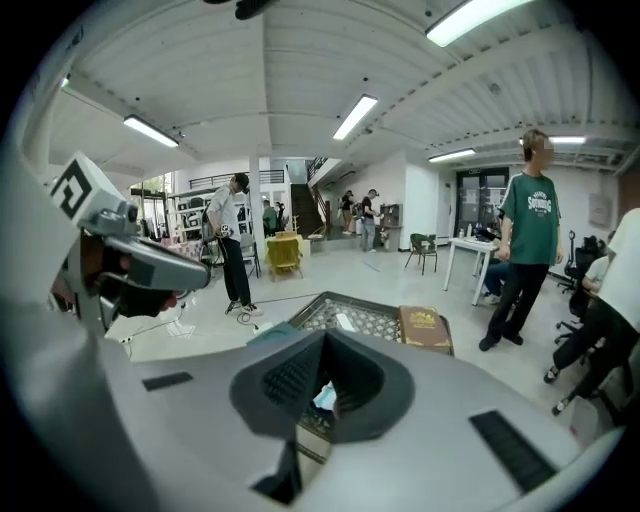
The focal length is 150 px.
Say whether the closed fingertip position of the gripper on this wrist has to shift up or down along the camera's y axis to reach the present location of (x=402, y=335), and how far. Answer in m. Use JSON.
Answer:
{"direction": "down", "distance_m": 0.224}

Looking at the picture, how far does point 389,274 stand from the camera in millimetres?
2576

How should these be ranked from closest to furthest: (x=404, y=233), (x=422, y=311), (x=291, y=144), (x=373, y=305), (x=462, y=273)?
(x=422, y=311) → (x=373, y=305) → (x=462, y=273) → (x=291, y=144) → (x=404, y=233)

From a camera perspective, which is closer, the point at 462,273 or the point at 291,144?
the point at 462,273

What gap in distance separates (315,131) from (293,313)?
3.509 metres

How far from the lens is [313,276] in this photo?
2656 millimetres

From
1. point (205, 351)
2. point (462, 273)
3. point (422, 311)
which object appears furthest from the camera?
point (462, 273)

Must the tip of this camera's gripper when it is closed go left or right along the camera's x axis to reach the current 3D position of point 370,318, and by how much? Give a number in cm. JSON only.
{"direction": "right", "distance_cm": 20.0}

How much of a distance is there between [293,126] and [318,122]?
0.516 m

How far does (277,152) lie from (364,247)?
340.0cm

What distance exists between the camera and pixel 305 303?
6.098 ft

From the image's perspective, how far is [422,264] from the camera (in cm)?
289.1

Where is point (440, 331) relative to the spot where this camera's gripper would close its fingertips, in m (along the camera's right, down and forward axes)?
(0.395, 0.207, 0.298)

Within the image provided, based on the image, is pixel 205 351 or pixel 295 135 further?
pixel 295 135

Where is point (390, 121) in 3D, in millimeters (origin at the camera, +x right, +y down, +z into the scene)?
(1120, -2290, 1979)

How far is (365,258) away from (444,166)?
4130 mm

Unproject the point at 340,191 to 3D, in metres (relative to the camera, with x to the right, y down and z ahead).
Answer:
(0.640, -2.656, 6.075)

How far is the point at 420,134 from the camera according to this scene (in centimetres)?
246.8

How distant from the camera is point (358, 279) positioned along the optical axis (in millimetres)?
2466

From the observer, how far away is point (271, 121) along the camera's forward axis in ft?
7.238

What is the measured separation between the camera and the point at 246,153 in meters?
3.119

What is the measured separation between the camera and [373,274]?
2.606m

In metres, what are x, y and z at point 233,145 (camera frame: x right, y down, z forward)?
(-2.195, -2.609, 2.823)

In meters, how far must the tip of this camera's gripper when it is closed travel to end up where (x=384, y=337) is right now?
0.513

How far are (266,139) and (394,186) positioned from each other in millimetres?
3457

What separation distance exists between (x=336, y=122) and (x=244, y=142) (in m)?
2.142

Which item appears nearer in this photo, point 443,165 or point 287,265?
point 287,265
